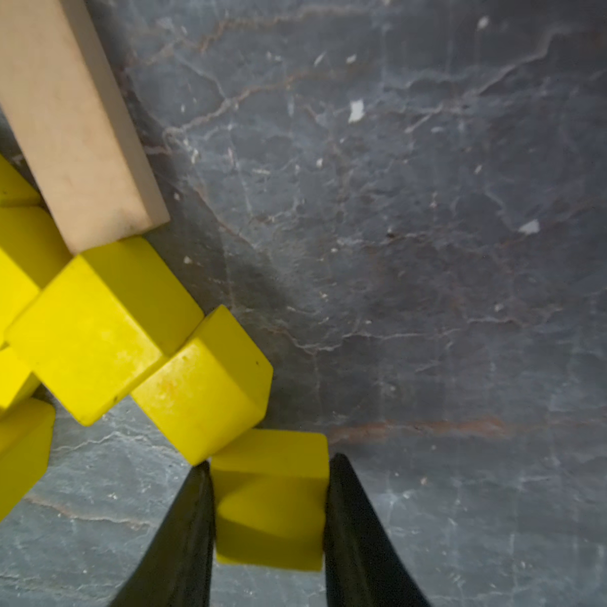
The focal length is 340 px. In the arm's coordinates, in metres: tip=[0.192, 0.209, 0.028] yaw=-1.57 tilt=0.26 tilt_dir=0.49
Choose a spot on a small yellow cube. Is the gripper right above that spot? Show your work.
Small yellow cube: pixel (269, 505)
Going straight down, the gripper lands at: (265, 487)
Offset right in the image ≈ 0.002 m
Offset up in the image ≈ 0.004 m
Image right, in the arm's axes = (cos(yaw), sin(yaw)) = (cos(-1.57), sin(-1.57)) = (0.001, -1.000)
Image up, in the arm's axes = (-sin(yaw), cos(yaw)) = (1.000, 0.001)
Move = offset right × image right + offset up × image up = 0.002 × (0.001, -1.000) + 0.004 × (1.000, 0.001) = (0.004, -0.002) m
Goal = tip + move = (0.192, 0.209) + (0.004, -0.002) = (0.196, 0.207) m
Distance to move = √(0.004² + (-0.002)²) = 0.004 m
Lined up (within 0.02 m)? 0.004 < 0.02, so yes
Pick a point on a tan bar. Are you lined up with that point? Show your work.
Tan bar: pixel (64, 115)
Going straight down, the gripper lands at: (265, 487)
Offset right in the image ≈ -0.050 m
Offset up in the image ≈ 0.091 m
Image right, in the arm's axes = (cos(yaw), sin(yaw)) = (cos(-1.57), sin(-1.57)) = (0.001, -1.000)
Image up, in the arm's axes = (-sin(yaw), cos(yaw)) = (1.000, 0.001)
Move = offset right × image right + offset up × image up = -0.050 × (0.001, -1.000) + 0.091 × (1.000, 0.001) = (0.091, 0.050) m
Goal = tip + move = (0.192, 0.209) + (0.091, 0.050) = (0.283, 0.259) m
Distance to move = √(0.091² + 0.050²) = 0.104 m
Lined up (within 0.02 m)? 0.104 ≥ 0.02, so no
